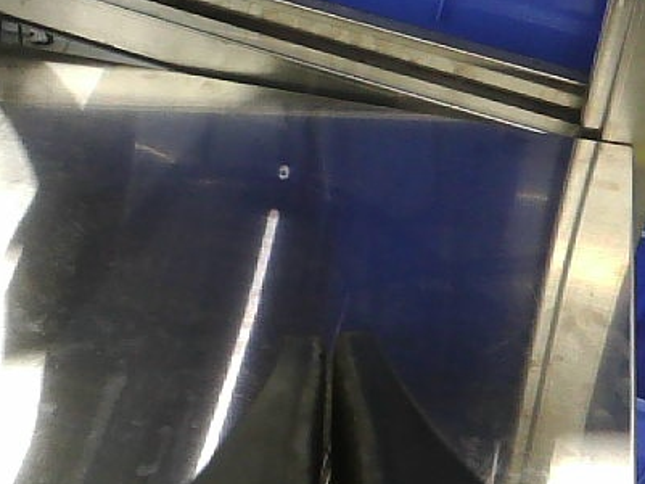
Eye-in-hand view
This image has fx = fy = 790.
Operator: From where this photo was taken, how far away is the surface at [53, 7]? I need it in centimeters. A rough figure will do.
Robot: 71 cm or so.
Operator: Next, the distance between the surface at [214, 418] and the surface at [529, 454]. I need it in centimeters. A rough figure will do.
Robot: I'd say 15 cm.
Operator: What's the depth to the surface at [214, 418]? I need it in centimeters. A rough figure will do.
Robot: Estimated at 40 cm.
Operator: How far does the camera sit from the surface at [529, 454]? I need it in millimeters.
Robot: It's roughly 390 mm from the lens.
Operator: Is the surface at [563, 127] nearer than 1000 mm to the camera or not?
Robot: Yep.
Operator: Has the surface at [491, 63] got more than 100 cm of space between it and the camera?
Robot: Nope.
